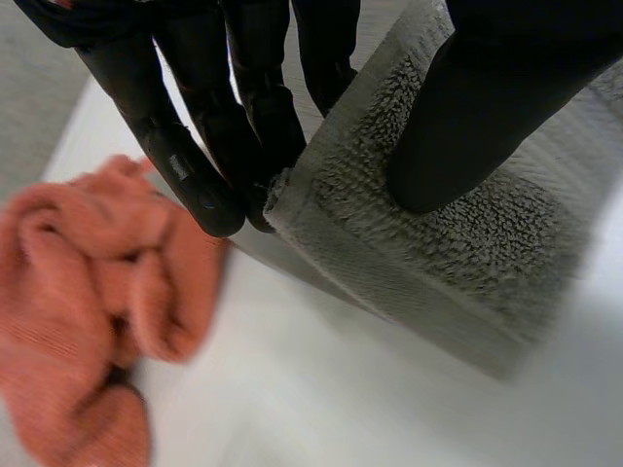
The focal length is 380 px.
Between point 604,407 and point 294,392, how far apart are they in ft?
0.522

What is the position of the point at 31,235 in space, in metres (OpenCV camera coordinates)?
(-0.208, -0.001, 0.281)

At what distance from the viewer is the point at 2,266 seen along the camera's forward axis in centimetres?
27.6

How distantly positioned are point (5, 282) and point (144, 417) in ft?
0.475

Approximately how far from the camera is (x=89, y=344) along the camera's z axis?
28.0 centimetres

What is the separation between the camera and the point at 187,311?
291mm

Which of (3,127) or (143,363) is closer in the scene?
(143,363)

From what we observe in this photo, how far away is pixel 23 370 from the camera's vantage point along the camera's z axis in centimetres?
27.6

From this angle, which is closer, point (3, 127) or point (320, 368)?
point (320, 368)

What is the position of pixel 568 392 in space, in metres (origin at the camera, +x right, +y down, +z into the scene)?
(0.115, 0.070, 0.170)

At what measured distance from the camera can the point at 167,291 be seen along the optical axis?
288 millimetres

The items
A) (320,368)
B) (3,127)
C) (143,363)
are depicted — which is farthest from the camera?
(3,127)

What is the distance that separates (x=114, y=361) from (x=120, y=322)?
3.3cm

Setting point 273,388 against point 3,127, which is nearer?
point 273,388

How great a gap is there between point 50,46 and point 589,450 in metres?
0.718

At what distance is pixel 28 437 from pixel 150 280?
0.144 m

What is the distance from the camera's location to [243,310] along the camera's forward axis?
282mm

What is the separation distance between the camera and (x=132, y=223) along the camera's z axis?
29.6cm

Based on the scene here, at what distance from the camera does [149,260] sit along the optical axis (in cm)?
29.3

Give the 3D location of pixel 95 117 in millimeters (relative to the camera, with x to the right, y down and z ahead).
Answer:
(-302, -167, 529)

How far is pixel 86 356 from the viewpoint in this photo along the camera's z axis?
0.278 metres

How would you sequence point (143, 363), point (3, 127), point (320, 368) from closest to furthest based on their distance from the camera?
point (320, 368)
point (143, 363)
point (3, 127)

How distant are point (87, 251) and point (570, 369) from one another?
319mm
